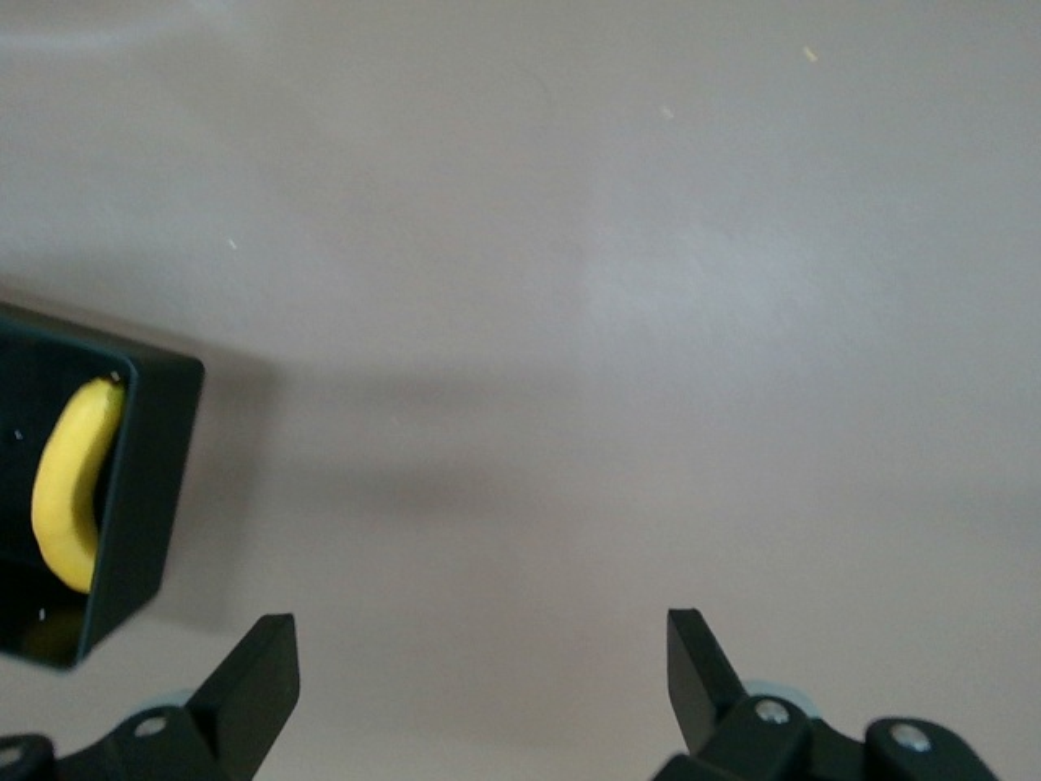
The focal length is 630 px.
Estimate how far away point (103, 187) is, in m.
0.520
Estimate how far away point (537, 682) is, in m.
0.536
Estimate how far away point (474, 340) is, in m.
0.510
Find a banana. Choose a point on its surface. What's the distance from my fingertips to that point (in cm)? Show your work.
Where the fingertips would meet: at (483, 622), depth ≈ 16.4 cm
Banana: at (77, 446), depth ≈ 48.2 cm
Ahead = object depth - fingertip depth = 48.2 - 16.4 = 31.8 cm
Right of the fingertips ≈ -33.5 cm
Down from the fingertips ≈ -1.8 cm
Total distance = √(ahead² + right² + down²) = √(31.8² + (-33.5)² + (-1.8)²) = 46.2 cm
